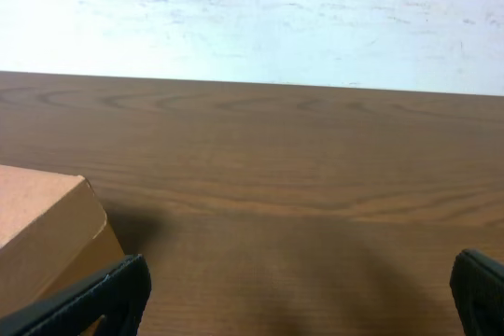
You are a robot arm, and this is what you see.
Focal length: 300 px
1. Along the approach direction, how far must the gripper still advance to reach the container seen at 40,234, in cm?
Approximately 6.3 cm.
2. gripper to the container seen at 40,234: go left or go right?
That's left.
